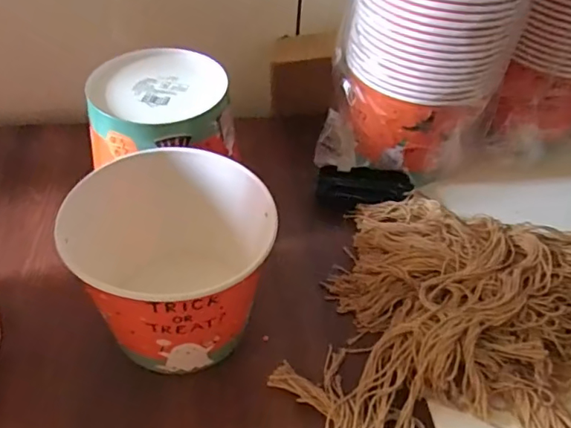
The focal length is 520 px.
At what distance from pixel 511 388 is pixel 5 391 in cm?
43.2

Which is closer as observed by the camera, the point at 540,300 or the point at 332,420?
the point at 332,420

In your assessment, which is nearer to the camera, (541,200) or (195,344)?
(195,344)

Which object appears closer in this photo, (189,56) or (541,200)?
(189,56)

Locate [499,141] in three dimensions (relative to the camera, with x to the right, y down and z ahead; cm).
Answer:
(26.5, -9.0, 64.2)

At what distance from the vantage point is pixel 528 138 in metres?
0.65

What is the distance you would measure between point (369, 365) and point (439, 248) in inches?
5.47

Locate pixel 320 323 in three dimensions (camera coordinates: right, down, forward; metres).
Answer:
(0.034, 0.105, 0.499)

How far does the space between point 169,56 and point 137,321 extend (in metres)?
0.29

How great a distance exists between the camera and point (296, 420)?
16.97 inches

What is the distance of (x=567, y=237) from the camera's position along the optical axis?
0.54 metres

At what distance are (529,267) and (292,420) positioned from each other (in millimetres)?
270

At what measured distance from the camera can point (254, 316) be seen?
499 millimetres

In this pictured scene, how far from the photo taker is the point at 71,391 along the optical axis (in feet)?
1.45

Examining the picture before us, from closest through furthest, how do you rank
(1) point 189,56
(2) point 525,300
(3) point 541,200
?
(2) point 525,300 < (1) point 189,56 < (3) point 541,200

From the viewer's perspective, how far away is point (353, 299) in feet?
1.68

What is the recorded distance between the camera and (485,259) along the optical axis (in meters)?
0.50

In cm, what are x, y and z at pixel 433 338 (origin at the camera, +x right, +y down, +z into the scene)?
(12.5, 10.5, 43.8)

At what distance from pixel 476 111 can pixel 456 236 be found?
148mm

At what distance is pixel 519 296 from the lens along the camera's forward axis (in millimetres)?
470

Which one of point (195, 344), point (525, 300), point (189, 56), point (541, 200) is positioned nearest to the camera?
point (195, 344)

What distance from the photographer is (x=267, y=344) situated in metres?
0.48

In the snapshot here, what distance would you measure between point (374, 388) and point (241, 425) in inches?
4.58
